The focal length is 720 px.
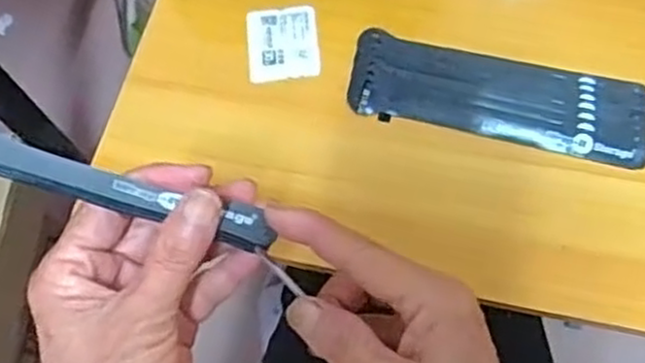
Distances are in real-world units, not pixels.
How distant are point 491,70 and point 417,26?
0.061 meters

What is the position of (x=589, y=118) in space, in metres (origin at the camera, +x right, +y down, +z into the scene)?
(0.176, -0.041, 0.463)

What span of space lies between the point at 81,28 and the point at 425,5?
0.846 metres

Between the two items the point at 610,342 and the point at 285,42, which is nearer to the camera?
the point at 285,42

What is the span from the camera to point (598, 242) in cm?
44.0

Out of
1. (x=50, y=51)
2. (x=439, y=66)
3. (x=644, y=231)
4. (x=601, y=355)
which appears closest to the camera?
(x=644, y=231)

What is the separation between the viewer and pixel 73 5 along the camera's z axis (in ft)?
3.855

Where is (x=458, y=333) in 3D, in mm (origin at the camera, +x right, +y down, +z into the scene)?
(49, 54, 257)

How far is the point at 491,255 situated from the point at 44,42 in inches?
37.81

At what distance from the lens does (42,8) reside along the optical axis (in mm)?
1152

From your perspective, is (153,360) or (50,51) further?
(50,51)

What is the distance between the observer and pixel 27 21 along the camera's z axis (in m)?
1.146

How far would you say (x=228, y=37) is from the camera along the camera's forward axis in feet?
1.682

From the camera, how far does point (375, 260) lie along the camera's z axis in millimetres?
276

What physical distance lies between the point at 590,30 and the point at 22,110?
598mm

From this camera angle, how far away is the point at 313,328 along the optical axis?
0.282 meters

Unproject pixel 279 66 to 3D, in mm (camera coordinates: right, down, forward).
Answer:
(-30, -81, 505)

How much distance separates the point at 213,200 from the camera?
27.3 cm

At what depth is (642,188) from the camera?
1.463 ft

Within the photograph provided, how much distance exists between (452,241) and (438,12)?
171mm

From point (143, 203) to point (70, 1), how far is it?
3.252ft

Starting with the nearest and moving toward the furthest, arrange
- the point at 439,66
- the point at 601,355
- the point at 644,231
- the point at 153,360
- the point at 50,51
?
the point at 153,360
the point at 644,231
the point at 439,66
the point at 601,355
the point at 50,51

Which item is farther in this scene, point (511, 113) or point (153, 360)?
point (511, 113)
